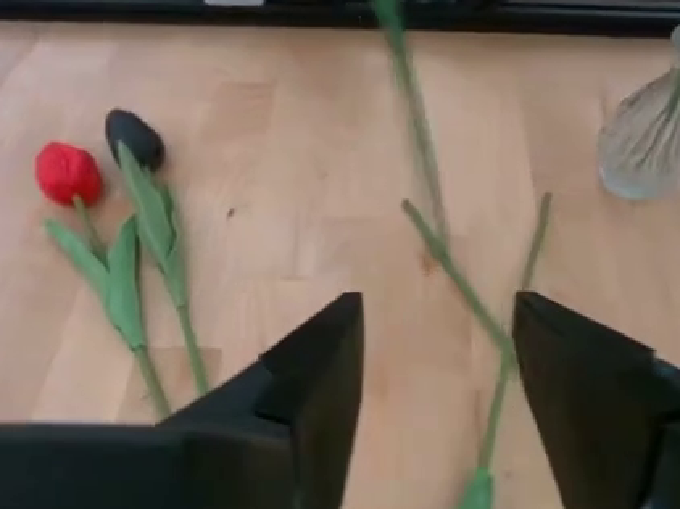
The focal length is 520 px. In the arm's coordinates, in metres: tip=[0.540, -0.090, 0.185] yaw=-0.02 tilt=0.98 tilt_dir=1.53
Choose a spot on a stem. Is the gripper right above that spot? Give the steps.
Stem: pixel (158, 400)
Spot straight below the gripper: (402, 490)
Gap right in the image ≈ -0.131 m
Gap up in the image ≈ 0.042 m
Image right, in the arm's axes = (cos(yaw), sin(yaw)) = (cos(-0.02), sin(-0.02)) = (1.000, -0.020)
Image up, in the arm's axes = (-sin(yaw), cos(yaw)) = (0.020, 1.000)
Move = gap right × image right + gap up × image up = -0.131 × (1.000, -0.020) + 0.042 × (0.020, 1.000) = (-0.130, 0.045) m
New position = tip + move = (0.540, -0.090) + (-0.130, 0.045) = (0.410, -0.045) m
Distance to move = √((-0.130)² + 0.045²) = 0.138 m
Lined up (within 0.02 m)? 0.138 ≥ 0.02, so no
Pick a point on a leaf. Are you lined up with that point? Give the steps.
Leaf: pixel (87, 263)
Spot straight below the gripper: (402, 490)
Gap right in the image ≈ -0.189 m
Gap up in the image ≈ 0.119 m
Image right, in the arm's axes = (cos(yaw), sin(yaw)) = (cos(-0.02), sin(-0.02)) = (1.000, -0.020)
Image up, in the arm's axes = (-sin(yaw), cos(yaw)) = (0.020, 1.000)
Move = gap right × image right + gap up × image up = -0.189 × (1.000, -0.020) + 0.119 × (0.020, 1.000) = (-0.187, 0.123) m
New position = tip + move = (0.540, -0.090) + (-0.187, 0.123) = (0.353, 0.033) m
Distance to move = √((-0.187)² + 0.123²) = 0.224 m
Lined up (within 0.02 m)? 0.224 ≥ 0.02, so no
